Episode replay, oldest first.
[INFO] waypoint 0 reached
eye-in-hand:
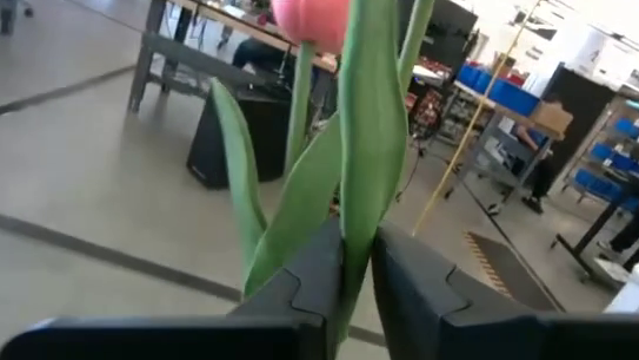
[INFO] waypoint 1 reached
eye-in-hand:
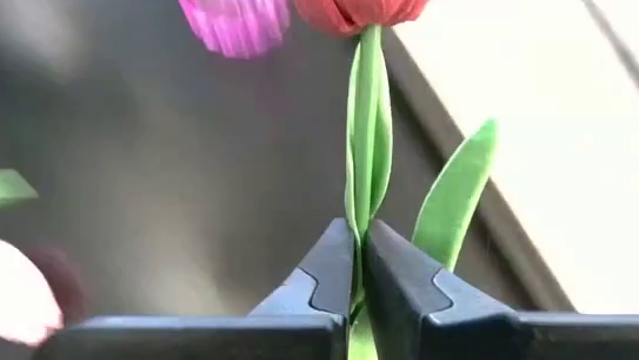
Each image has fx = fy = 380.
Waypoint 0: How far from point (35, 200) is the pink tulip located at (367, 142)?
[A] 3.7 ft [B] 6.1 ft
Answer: B
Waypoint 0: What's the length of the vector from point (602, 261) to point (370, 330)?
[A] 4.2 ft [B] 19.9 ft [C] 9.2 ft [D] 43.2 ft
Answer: C
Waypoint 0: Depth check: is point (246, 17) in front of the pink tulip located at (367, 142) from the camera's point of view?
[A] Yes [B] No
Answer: B
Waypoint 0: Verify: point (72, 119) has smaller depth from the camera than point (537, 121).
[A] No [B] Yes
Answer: B
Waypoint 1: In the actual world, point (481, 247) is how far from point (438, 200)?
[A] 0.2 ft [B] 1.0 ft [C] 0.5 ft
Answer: C
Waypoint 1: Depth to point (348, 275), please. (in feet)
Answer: 0.2 ft
